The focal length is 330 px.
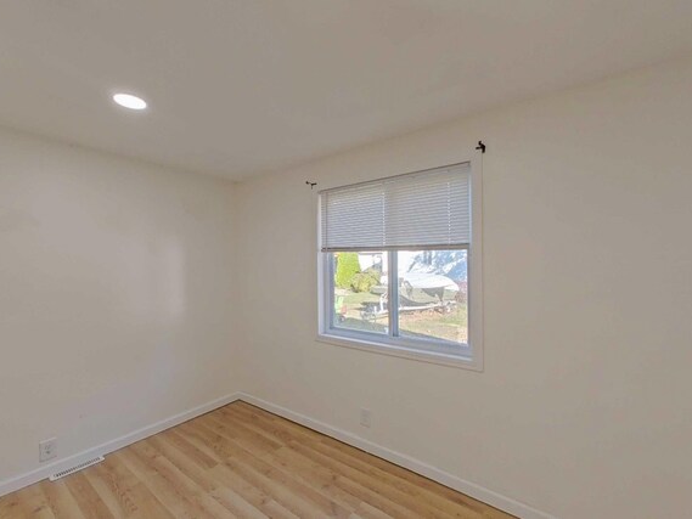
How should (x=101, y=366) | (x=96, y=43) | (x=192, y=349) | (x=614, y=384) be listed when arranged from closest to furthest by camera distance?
1. (x=96, y=43)
2. (x=614, y=384)
3. (x=101, y=366)
4. (x=192, y=349)

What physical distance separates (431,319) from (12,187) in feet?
9.49

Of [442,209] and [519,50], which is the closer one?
[519,50]

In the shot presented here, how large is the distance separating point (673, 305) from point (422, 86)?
5.07ft

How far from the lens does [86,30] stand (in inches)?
50.5

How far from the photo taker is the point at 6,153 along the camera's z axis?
7.13ft

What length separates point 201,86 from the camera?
168 cm

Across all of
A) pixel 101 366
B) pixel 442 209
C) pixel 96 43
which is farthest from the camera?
pixel 101 366

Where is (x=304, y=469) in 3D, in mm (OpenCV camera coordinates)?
(-286, 1465, 2327)

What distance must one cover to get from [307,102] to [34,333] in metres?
2.36

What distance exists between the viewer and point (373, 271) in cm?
265

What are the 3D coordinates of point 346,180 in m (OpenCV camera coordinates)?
(0.00, -0.63, 2.66)

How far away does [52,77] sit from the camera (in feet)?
5.22

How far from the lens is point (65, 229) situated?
2.41 metres

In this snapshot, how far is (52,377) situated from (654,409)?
11.7 feet

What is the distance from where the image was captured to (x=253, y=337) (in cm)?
343

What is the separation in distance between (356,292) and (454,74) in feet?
5.59

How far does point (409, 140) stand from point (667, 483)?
225 cm

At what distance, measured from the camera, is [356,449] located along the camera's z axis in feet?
8.41

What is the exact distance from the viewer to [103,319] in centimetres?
260

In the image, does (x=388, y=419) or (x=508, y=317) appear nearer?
(x=508, y=317)

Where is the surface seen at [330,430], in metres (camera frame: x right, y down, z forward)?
(-0.13, 1.42, 2.76)

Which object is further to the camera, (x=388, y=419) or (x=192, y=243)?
(x=192, y=243)
